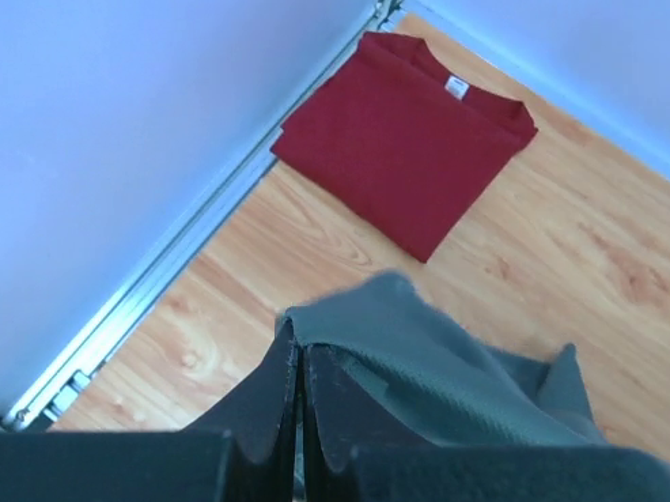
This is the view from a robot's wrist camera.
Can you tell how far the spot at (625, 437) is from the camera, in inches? Roughly 22.9 in from the viewpoint.
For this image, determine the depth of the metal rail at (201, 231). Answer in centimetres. About 59.5 cm.
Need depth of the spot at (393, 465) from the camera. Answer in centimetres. The spot at (393, 465) sits about 3.2 cm away.
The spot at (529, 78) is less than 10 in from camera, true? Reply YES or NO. NO
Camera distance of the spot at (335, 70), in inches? 27.0 in or so.
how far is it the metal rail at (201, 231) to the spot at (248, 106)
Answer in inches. It comes to 5.9 in.
